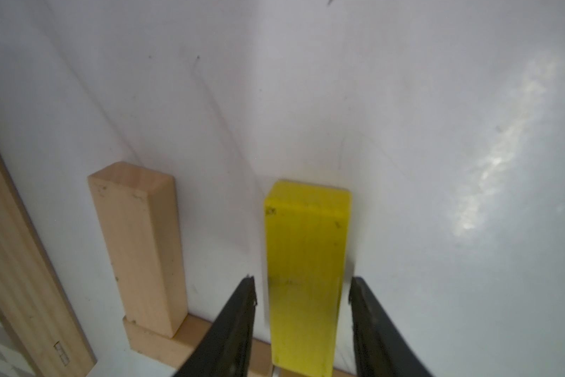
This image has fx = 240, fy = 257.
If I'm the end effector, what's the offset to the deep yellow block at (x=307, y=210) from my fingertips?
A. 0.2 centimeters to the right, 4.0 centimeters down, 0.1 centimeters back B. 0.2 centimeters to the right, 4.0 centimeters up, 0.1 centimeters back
B

